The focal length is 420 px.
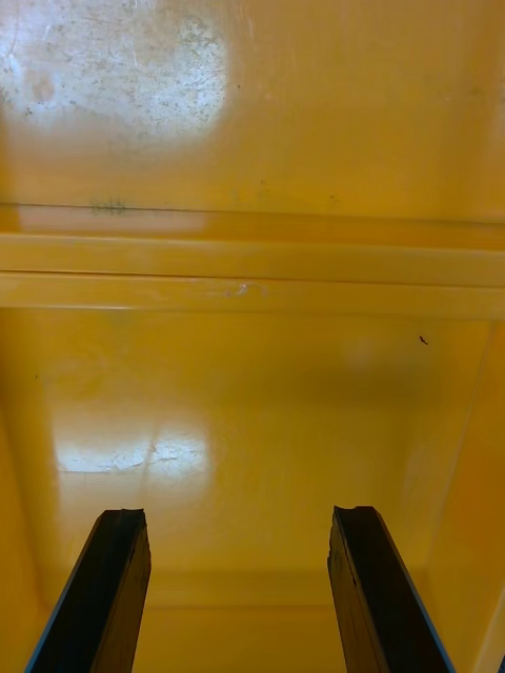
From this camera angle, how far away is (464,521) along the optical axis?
0.899 feet

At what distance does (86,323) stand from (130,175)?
0.09m

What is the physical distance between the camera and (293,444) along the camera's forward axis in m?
0.27

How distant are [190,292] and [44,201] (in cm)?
10.7

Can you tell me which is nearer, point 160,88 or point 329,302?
point 329,302

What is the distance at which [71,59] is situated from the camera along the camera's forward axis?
0.19m

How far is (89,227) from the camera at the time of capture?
0.629 feet

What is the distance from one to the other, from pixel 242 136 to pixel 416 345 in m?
0.16

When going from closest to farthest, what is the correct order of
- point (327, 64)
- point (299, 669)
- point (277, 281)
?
point (277, 281) < point (327, 64) < point (299, 669)

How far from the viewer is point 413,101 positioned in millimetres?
204

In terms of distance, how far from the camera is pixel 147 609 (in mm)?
325

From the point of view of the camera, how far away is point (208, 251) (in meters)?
0.16

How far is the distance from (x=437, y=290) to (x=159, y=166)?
0.15m

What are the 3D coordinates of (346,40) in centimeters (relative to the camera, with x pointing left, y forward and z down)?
(-4.9, 19.4, -13.6)

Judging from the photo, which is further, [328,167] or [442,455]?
[442,455]

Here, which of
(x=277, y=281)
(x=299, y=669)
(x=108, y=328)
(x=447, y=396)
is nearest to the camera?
(x=277, y=281)

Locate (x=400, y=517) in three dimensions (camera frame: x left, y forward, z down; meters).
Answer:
(-0.115, 0.299, 0.140)

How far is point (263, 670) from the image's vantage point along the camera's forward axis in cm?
30.3

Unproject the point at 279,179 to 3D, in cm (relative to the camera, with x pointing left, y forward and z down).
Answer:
(-1.9, 21.5, -7.7)

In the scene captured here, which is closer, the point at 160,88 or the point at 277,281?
the point at 277,281

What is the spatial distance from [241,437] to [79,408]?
104 millimetres

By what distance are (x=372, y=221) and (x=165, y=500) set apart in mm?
226

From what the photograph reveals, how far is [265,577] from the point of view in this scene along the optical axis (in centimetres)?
31.7
